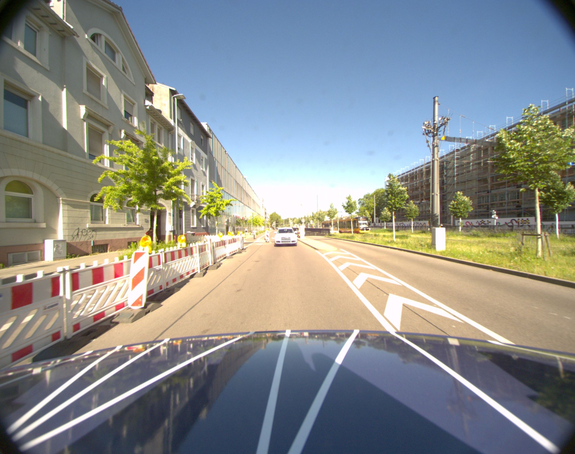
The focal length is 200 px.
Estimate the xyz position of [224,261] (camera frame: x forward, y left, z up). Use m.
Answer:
(10.81, 3.42, -1.70)

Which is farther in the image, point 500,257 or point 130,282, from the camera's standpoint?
point 500,257

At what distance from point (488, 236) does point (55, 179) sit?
123 feet

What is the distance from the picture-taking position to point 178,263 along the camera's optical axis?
5.84m

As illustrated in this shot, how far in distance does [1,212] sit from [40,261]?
7.75ft

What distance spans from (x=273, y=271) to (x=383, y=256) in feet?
20.3

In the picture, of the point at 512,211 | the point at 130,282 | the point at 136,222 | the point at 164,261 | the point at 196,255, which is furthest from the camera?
the point at 512,211

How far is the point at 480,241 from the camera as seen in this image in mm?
17408

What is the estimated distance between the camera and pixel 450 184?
5183cm

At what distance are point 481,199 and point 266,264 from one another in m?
58.5

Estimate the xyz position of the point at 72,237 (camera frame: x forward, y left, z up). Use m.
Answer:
(10.14, 10.85, -0.39)

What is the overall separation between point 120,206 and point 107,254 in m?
3.48

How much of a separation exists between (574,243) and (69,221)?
104 feet

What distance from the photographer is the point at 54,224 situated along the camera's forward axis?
31.2 feet

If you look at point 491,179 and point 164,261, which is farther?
point 491,179

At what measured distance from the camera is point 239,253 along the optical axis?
13010mm

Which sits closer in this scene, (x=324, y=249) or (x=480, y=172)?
(x=324, y=249)

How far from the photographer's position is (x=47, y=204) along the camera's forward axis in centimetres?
920

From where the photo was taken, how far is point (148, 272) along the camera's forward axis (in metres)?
4.21

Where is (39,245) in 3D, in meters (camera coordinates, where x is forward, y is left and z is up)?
(8.89, 10.97, -0.70)

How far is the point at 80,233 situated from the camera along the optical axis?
10566mm

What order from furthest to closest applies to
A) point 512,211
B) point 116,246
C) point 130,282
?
point 512,211, point 116,246, point 130,282

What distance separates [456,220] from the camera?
48.3 m
